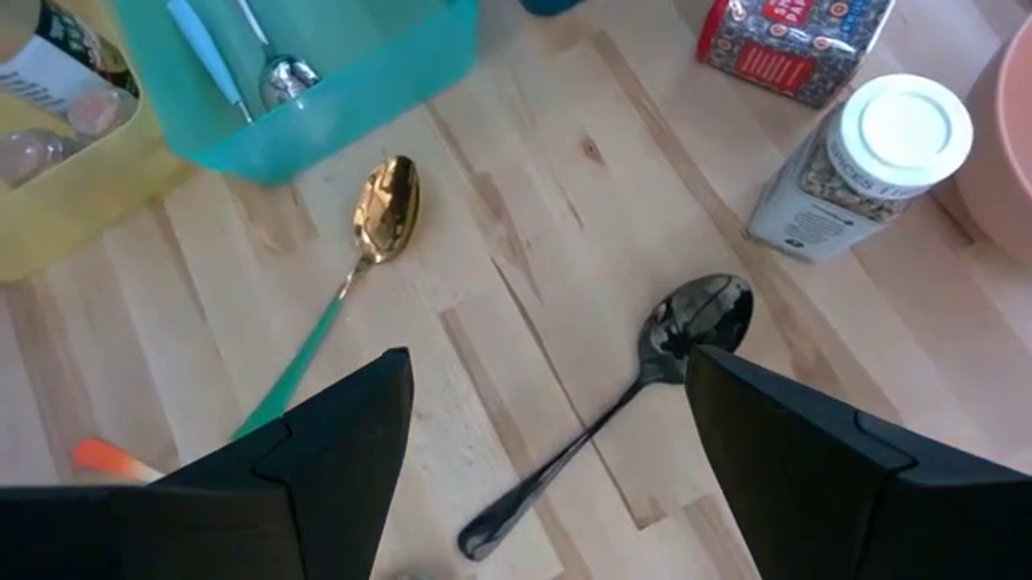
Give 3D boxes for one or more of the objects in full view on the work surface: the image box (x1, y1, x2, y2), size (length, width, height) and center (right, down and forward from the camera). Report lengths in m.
spice jar: [750, 74, 972, 261]; [0.047, 0.046, 0.107]; [0.145, -0.047, 0.242] m

